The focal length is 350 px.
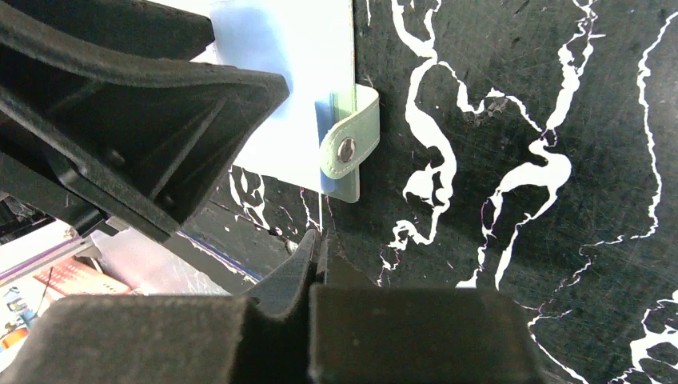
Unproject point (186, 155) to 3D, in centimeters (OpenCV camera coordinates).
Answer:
(-6.1, -1.6, 13.9)

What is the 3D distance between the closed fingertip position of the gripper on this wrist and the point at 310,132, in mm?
57

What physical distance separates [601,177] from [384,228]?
99mm

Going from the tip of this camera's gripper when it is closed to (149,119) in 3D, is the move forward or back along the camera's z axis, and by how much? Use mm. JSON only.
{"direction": "back", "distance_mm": 32}

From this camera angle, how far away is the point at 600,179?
0.11 metres

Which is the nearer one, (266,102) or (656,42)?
(656,42)

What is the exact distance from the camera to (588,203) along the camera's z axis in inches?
4.72

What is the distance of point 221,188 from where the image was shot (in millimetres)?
276

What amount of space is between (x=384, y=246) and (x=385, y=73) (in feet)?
0.31

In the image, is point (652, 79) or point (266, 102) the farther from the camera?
point (266, 102)

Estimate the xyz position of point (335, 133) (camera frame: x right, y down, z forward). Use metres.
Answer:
(-0.002, -0.024, 0.131)

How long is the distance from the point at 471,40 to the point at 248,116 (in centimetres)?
9.3

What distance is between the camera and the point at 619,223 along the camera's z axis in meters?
0.12

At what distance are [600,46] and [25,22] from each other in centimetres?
14.9

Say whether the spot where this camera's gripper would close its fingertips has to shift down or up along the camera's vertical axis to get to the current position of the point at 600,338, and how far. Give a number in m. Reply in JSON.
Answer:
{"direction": "down", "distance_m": 0.041}

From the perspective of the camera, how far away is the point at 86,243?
0.75m

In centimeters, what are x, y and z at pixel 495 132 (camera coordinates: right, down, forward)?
(5.8, -2.3, 12.8)

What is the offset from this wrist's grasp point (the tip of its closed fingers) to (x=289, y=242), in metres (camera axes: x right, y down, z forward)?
(-0.029, 0.016, 0.103)

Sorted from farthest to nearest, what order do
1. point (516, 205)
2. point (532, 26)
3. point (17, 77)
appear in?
point (516, 205), point (532, 26), point (17, 77)

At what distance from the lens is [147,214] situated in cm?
12.2

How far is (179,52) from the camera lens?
179 mm

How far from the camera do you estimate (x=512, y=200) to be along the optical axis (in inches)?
5.35

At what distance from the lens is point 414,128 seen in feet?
0.48

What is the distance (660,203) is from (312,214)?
163 millimetres

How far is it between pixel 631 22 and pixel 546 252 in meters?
0.08

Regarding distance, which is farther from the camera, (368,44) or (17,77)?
(368,44)

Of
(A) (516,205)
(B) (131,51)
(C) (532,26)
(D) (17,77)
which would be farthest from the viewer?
(B) (131,51)
